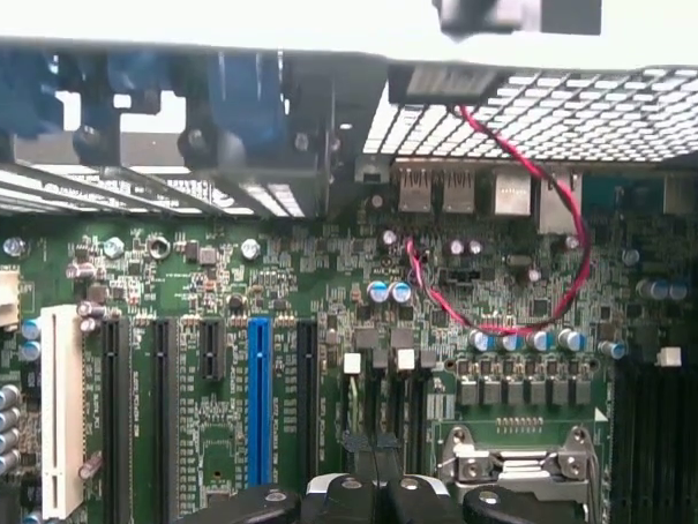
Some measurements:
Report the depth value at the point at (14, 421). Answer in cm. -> That's 19.1cm.
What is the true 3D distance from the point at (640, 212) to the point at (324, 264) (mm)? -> Somewhere around 143mm.
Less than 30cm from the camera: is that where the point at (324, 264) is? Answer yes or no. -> Yes
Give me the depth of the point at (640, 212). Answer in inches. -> About 7.9in from the camera.
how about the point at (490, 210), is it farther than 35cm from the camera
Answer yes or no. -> No
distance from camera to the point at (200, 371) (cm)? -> It's 19.5cm away.
